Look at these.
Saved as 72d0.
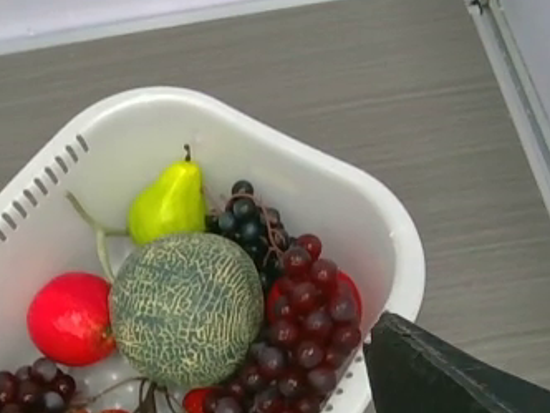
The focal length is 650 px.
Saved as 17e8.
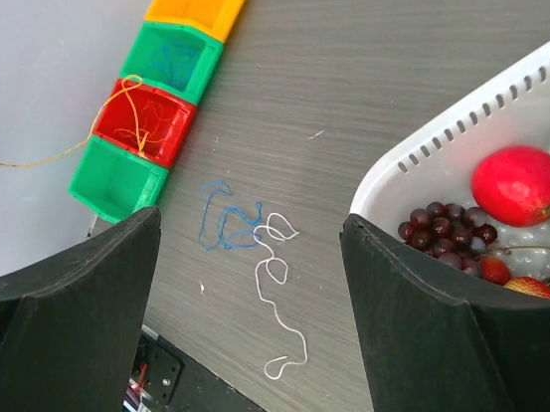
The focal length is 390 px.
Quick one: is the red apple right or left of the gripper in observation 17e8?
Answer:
right
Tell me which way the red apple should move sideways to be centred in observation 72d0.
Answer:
right
